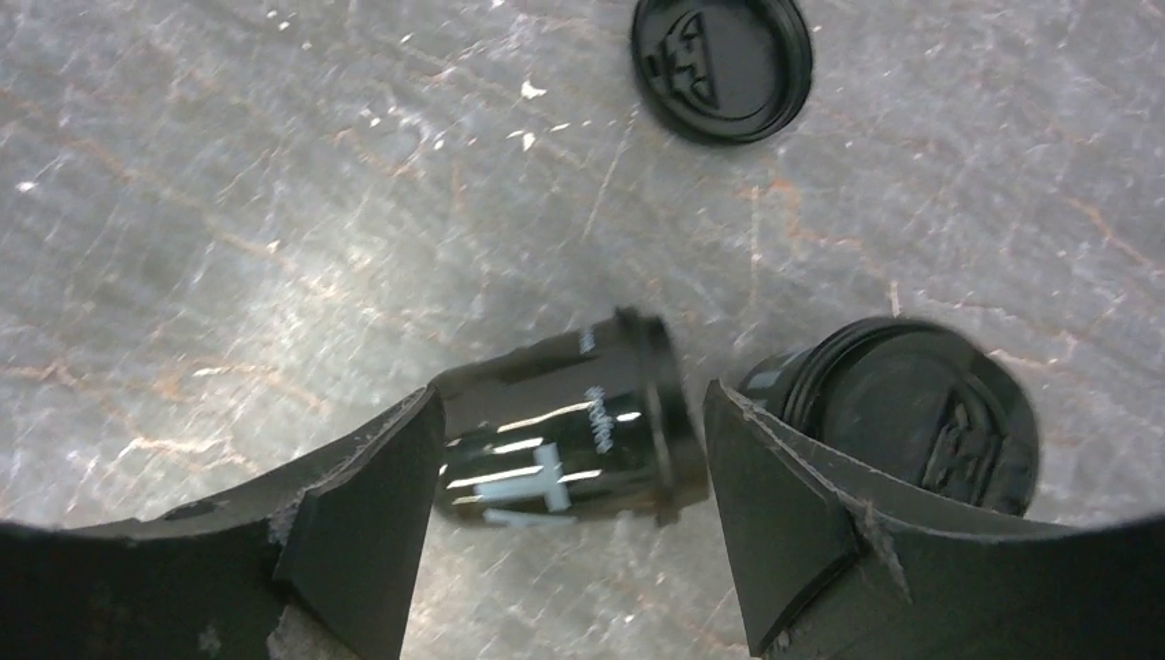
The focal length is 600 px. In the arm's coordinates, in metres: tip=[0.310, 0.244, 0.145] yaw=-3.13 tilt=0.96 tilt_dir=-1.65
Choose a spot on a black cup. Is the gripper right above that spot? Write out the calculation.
Black cup: pixel (572, 446)
Going straight down, the gripper lands at: (551, 390)
Offset right in the image ≈ 0.007 m
Offset up in the image ≈ -0.019 m
Image right, in the arm's axes = (cos(yaw), sin(yaw)) = (cos(-3.13), sin(-3.13)) = (-1.000, -0.012)
Image up, in the arm's axes = (-sin(yaw), cos(yaw)) = (0.012, -1.000)
Move = offset right × image right + offset up × image up = 0.007 × (-1.000, -0.012) + (-0.019) × (0.012, -1.000) = (-0.007, 0.019) m
New position = tip + move = (0.310, 0.244) + (-0.007, 0.019) = (0.303, 0.263) m
Distance to move = √((-0.007)² + 0.019²) = 0.02025 m
Lined up (within 0.02 m)? 0.02025 ≥ 0.02, so no
